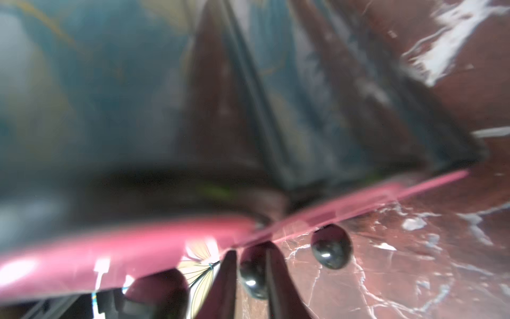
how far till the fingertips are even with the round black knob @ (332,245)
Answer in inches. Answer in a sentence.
To be level with the round black knob @ (332,245), the gripper must still advance 1.0 inches.

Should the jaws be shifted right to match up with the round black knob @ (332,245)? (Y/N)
Y

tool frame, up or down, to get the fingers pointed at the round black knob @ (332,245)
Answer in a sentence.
In the end effector's frame, the vertical direction toward the round black knob @ (332,245) is down.

